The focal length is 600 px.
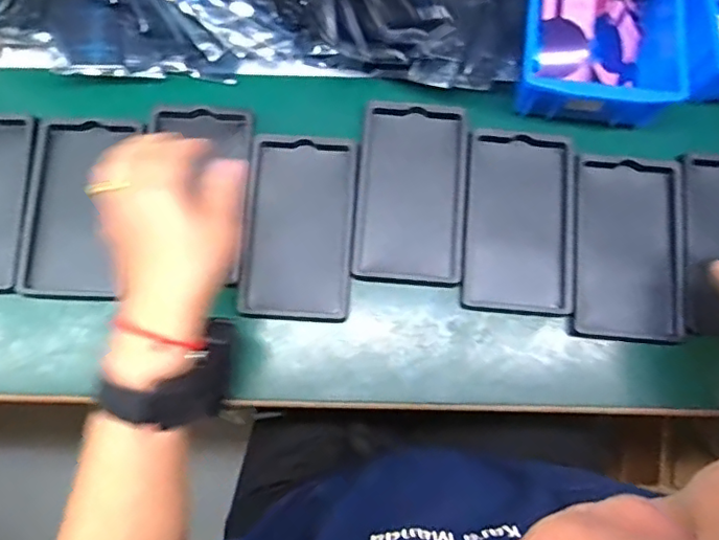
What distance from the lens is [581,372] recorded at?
0.503 m

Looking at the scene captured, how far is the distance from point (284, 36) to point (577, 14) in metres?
0.258

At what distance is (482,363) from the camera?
507mm

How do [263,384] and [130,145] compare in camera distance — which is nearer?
[130,145]

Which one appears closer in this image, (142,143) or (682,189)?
(142,143)

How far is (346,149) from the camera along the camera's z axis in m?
0.537

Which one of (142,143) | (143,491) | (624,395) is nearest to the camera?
(143,491)

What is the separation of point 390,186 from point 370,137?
4.8 centimetres

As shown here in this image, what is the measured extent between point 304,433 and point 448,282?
233 millimetres

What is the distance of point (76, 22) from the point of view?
0.541 meters

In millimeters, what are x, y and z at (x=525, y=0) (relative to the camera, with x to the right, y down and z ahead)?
(143, -232, 521)

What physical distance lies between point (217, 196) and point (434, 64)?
0.777ft

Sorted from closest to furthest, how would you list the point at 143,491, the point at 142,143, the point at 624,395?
the point at 143,491 → the point at 142,143 → the point at 624,395

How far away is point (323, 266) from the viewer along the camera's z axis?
522 mm

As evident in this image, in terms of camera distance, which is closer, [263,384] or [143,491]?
[143,491]

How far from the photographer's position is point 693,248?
52.2 centimetres

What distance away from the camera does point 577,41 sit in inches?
21.22

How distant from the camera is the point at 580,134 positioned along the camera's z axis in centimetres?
54.6

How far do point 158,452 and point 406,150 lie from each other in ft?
1.045

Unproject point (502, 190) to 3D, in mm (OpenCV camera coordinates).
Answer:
(126, -70, 533)

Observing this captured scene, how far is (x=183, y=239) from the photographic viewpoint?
396 mm

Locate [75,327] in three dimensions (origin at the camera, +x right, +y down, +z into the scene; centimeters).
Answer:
(-24.4, 4.9, 51.9)

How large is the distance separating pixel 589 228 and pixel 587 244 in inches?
0.57
